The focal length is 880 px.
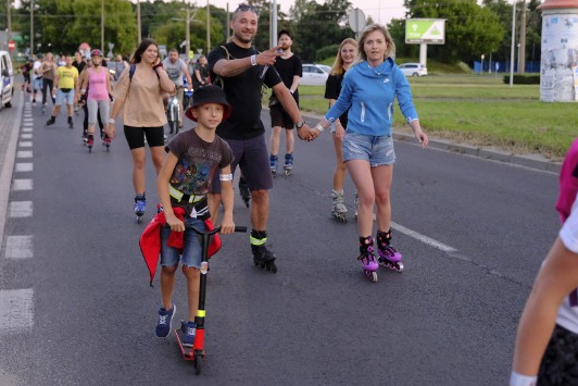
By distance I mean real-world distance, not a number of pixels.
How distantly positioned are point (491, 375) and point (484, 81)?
62.5 m

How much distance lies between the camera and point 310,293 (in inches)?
244

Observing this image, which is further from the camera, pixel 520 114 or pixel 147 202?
pixel 520 114

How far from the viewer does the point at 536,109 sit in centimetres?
2561

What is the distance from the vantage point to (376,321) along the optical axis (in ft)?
18.0

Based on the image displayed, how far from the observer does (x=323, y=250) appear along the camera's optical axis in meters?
7.61

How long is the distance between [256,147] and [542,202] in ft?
15.1

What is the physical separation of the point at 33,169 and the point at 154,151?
4927mm

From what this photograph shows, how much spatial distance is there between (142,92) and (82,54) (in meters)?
19.4

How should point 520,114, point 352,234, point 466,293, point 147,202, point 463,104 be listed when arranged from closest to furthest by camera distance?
point 466,293, point 352,234, point 147,202, point 520,114, point 463,104

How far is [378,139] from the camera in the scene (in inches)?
265

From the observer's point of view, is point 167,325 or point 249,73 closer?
point 167,325

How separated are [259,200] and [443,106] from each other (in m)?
21.6

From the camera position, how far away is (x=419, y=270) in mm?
6861

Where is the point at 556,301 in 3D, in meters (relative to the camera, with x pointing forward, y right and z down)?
(1.92, 0.58, 0.24)

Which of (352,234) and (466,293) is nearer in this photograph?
(466,293)

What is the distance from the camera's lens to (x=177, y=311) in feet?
19.0

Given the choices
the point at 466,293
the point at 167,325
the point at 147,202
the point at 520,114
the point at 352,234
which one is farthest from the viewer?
the point at 520,114

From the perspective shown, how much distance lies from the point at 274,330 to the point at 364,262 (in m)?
1.40

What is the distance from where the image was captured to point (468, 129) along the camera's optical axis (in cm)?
1815

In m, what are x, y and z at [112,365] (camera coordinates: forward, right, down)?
(4.75, -0.95, 0.93)

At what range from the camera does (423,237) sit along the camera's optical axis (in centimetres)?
811

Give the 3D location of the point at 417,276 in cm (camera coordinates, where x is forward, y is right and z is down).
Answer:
(665, 97, 63)
